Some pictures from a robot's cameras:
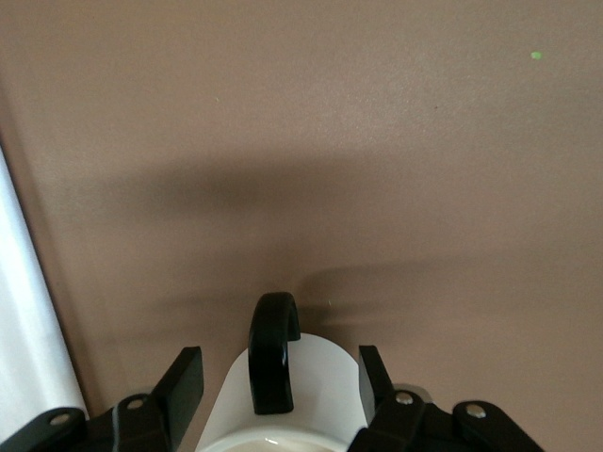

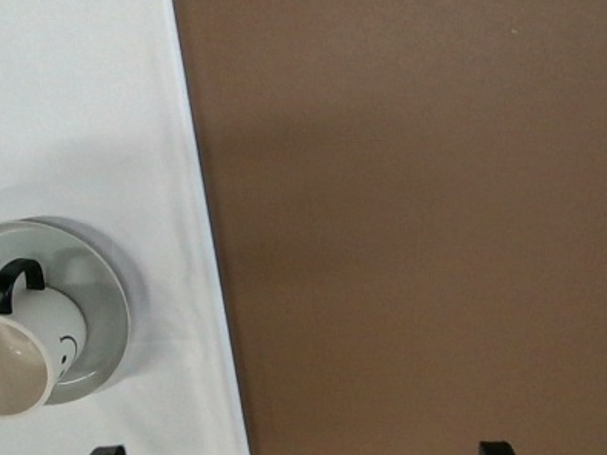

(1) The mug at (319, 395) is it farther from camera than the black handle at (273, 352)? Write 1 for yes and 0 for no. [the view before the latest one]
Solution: 1
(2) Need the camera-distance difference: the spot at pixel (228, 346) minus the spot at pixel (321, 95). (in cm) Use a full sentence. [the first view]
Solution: Along the viewing axis, the spot at pixel (228, 346) lies beyond the spot at pixel (321, 95) by 3.3 cm.
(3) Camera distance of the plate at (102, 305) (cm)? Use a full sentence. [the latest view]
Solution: The range from the camera to the plate at (102, 305) is 57.3 cm.
